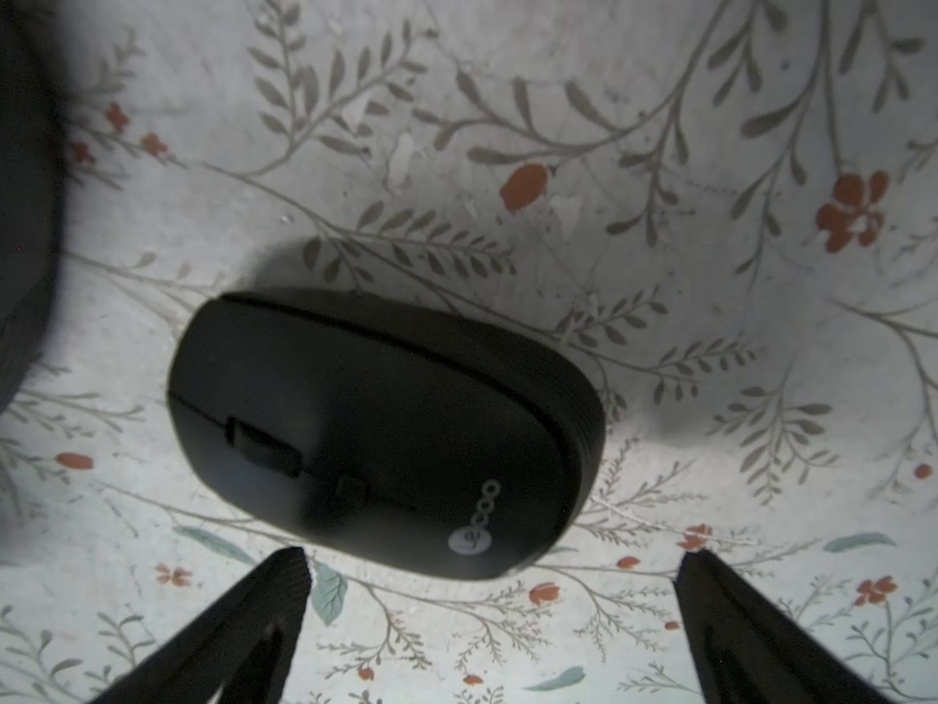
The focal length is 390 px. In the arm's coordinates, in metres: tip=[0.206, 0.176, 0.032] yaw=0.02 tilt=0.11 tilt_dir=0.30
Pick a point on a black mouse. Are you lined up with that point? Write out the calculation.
Black mouse: at (394, 429)
Spot straight below the gripper: (499, 569)
Error right in the image ≈ -0.021 m
Error up in the image ≈ 0.039 m
Image right, in the arm's axes = (cos(yaw), sin(yaw)) = (cos(0.02), sin(0.02)) = (1.000, 0.020)
Image up, in the arm's axes = (-sin(yaw), cos(yaw)) = (-0.020, 1.000)
Move = error right · image right + error up · image up = -0.021 · (1.000, 0.020) + 0.039 · (-0.020, 1.000) = (-0.022, 0.039) m
Target = tip + move = (0.206, 0.176) + (-0.022, 0.039) = (0.184, 0.215) m
Distance to move = √((-0.022)² + 0.039²) = 0.045 m
Lined up (within 0.02 m)? 0.045 ≥ 0.02, so no
